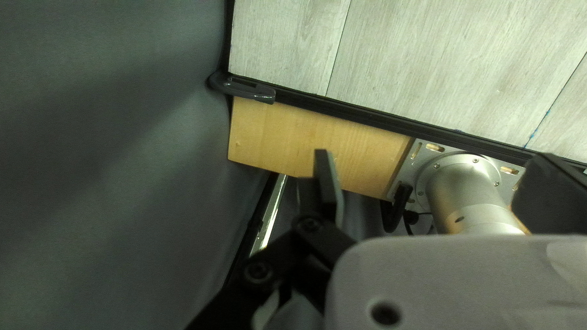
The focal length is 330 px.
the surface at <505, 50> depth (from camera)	43.4 centimeters
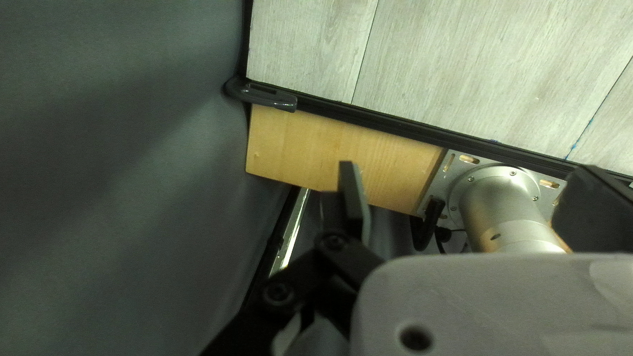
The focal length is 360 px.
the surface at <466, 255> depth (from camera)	8.2 centimeters
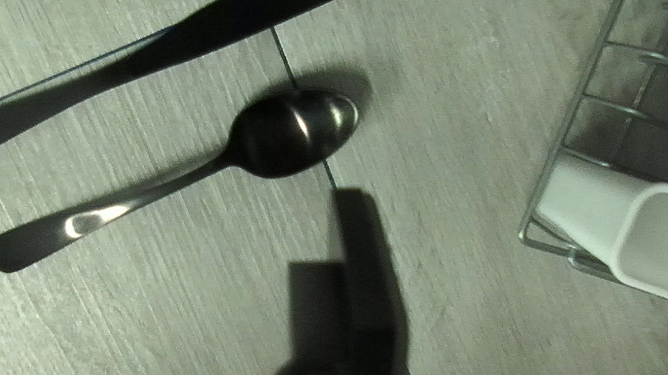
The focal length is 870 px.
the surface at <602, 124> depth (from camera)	45.6 centimeters
